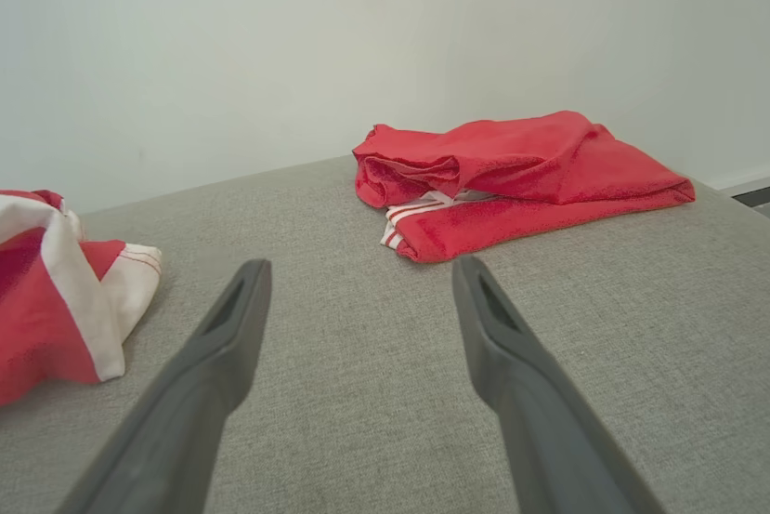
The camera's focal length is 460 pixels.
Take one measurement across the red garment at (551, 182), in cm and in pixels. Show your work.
Actual size ≈ 22.7 cm
Endpoints: (360, 197), (674, 173)
Size in pixels = √((674 − 360)² + (197 − 173)²) = 315 px
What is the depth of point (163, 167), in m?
0.584
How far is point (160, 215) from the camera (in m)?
0.386
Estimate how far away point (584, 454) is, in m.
0.066
